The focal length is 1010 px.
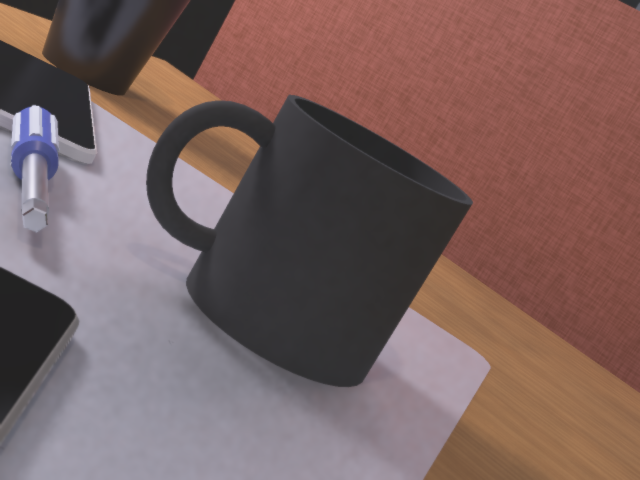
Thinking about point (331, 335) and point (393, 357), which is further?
point (393, 357)

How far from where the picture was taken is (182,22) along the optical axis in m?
3.393

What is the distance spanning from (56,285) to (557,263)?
52.2cm

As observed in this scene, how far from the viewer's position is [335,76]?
88.9 centimetres

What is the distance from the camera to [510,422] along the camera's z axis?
465 millimetres

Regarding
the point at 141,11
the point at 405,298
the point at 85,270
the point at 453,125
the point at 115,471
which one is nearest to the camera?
the point at 115,471

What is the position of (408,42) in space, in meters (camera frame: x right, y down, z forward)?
(0.075, -0.168, 0.856)

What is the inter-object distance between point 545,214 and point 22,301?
563 millimetres

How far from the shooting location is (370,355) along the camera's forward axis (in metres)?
0.392

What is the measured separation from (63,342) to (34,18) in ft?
1.735

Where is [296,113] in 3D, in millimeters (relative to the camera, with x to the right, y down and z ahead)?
(-9, -47, 372)

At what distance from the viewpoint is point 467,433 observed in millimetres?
419

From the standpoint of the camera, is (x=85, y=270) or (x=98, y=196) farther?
(x=98, y=196)

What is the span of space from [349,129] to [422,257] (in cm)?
8.1

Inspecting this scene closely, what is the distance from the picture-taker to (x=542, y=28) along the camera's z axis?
798 millimetres

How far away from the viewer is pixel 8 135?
45.6 cm

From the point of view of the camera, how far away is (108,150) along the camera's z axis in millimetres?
523
